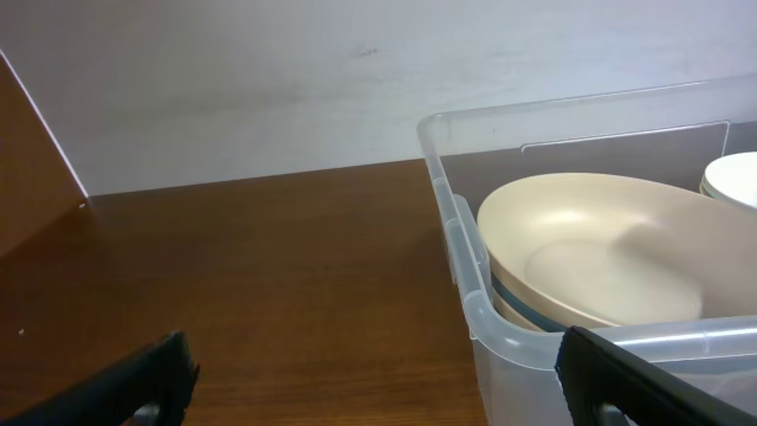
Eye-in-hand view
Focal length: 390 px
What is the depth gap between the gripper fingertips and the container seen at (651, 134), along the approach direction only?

0.290 m.

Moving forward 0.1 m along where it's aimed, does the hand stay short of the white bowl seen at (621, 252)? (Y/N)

Y.

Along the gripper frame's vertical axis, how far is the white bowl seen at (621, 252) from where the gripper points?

Down: 0.100 m.

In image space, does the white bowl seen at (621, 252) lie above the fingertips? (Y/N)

Y.

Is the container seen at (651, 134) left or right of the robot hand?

Right.

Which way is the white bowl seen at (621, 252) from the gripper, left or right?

Right.

